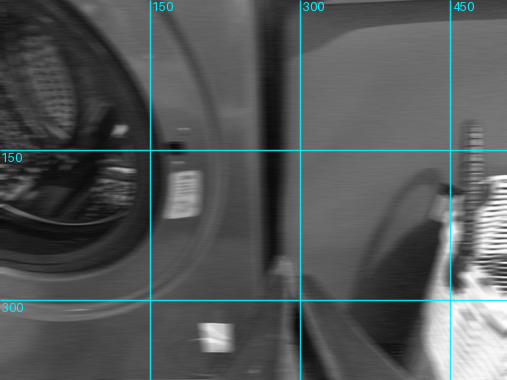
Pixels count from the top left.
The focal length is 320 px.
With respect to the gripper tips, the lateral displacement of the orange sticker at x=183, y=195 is 8.8 cm left.
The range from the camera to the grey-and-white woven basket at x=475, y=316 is 21.5 cm.
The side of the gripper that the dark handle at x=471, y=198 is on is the right.
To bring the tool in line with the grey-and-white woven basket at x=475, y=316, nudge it right.
